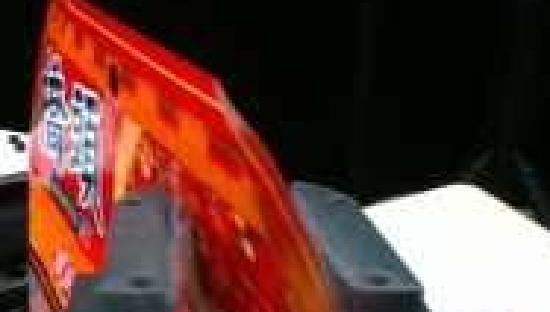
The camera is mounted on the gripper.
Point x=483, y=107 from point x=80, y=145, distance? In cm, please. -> 160.3 centimetres.
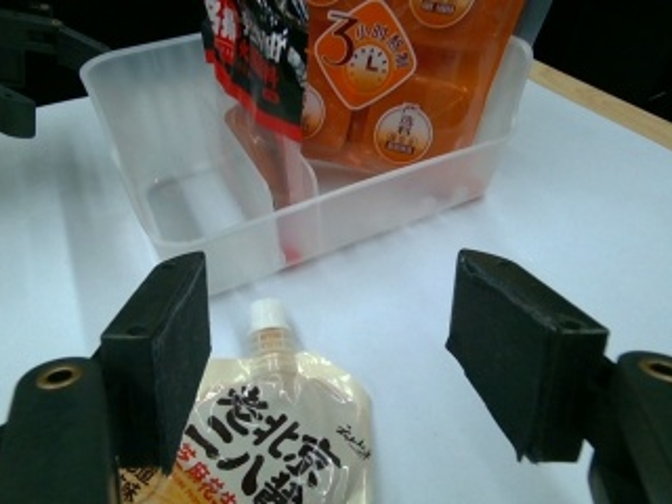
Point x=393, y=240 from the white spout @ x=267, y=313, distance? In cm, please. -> 10.5 centimetres.
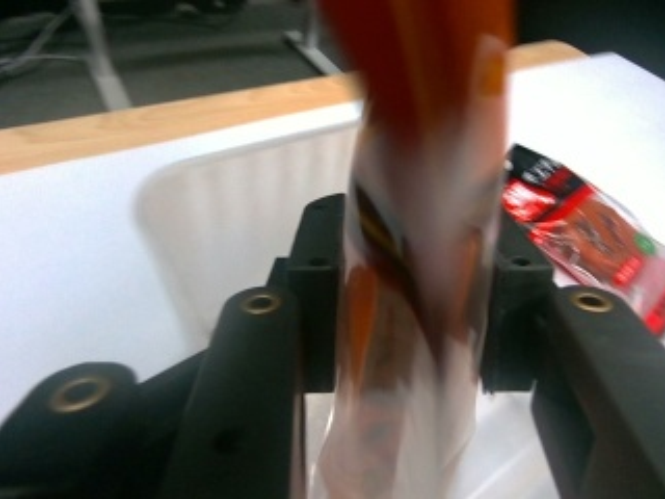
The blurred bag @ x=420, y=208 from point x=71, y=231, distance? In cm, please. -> 25.0 centimetres.
